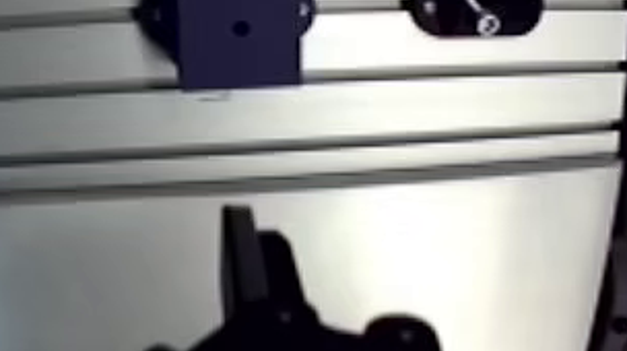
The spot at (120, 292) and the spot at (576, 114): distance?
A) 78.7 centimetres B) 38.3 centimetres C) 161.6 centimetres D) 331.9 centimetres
B)
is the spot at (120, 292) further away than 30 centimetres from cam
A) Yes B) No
A)
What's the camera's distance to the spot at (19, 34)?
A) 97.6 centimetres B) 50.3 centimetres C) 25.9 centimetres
B)
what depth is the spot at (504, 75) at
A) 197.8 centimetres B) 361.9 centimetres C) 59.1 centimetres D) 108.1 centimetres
C)
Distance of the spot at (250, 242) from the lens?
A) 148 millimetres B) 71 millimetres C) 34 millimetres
A)
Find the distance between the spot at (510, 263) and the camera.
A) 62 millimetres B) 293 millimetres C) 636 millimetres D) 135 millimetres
C)
